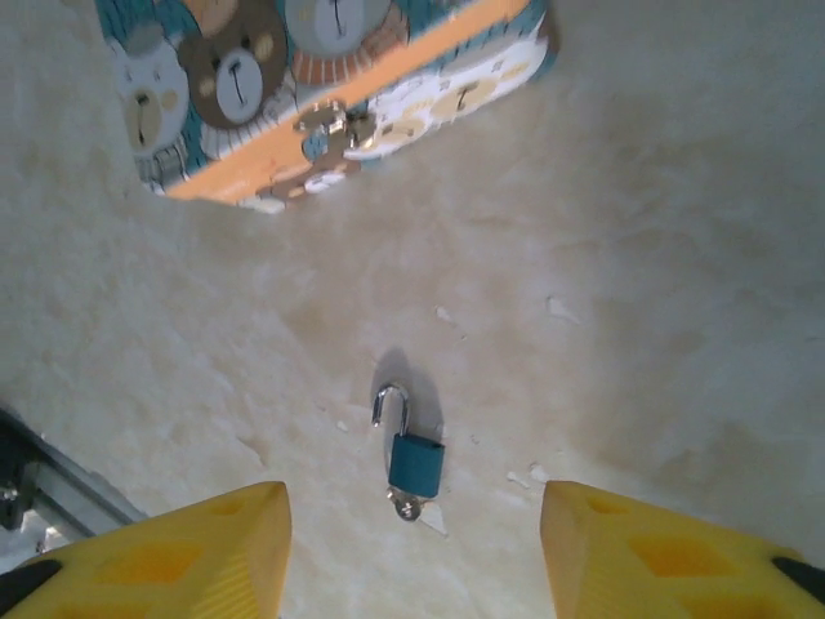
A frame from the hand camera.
Question: Tell me whether the jaws would still fall short of the padlock at (415, 462) once pushed 3 inches along their axis.
1) No
2) Yes
Answer: 2

